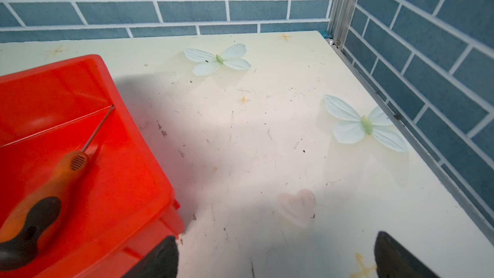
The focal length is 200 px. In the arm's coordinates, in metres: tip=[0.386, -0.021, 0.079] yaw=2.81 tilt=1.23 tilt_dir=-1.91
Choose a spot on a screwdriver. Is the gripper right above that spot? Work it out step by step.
Screwdriver: at (47, 187)
Spot straight below the gripper: (264, 272)
Gap right in the image ~ -0.163 m
Gap up in the image ~ 0.044 m
Image right, in the arm's axes = (cos(yaw), sin(yaw)) = (cos(2.81), sin(2.81)) = (-0.946, 0.326)
Image up, in the arm's axes = (-sin(yaw), cos(yaw)) = (-0.326, -0.946)
Move = gap right * image right + gap up * image up = -0.163 * (-0.946, 0.326) + 0.044 * (-0.326, -0.946) = (0.140, -0.095) m
Target = tip + move = (0.386, -0.021) + (0.140, -0.095) = (0.526, -0.116) m
Distance to move = sqrt(0.140**2 + (-0.095)**2) = 0.169 m
Lined up (within 0.02 m)? 0.169 >= 0.02, so no
